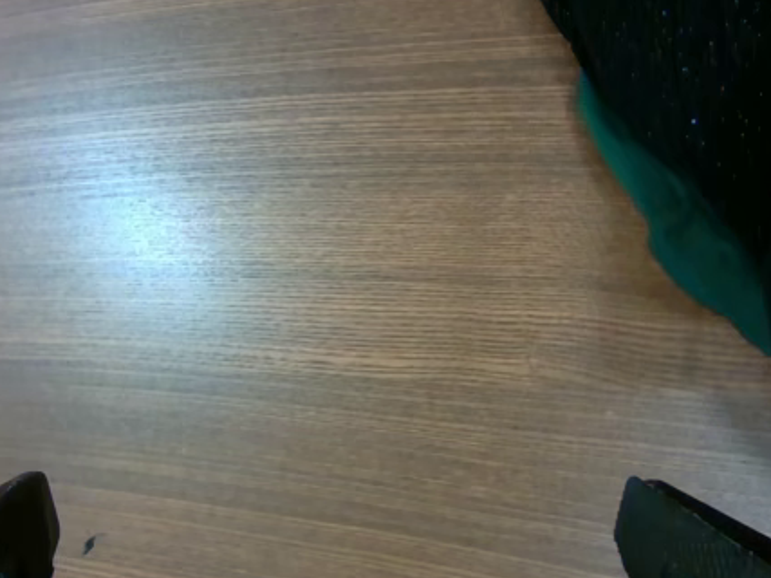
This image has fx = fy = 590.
Left or right of the claw is the green fabric at <699, 251>? Right
From the fingertips, how far forward (along the gripper axis) is the green fabric at <699, 251>? A rough figure will do. Say it as you would aloud. Eighteen centimetres
